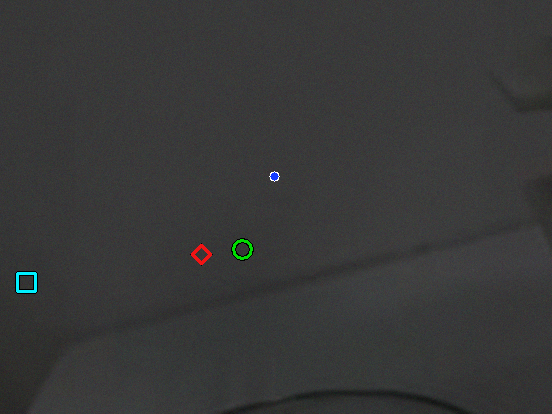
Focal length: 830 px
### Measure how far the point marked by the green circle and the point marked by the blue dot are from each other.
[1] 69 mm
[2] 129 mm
1

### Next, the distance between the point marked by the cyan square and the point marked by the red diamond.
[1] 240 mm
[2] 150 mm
2

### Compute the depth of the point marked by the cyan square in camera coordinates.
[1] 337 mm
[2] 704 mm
2

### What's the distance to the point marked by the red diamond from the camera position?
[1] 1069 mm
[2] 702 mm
2

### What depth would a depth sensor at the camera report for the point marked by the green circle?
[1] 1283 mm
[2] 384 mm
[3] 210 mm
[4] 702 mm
4

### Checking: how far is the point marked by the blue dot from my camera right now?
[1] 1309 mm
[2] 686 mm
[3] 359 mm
2

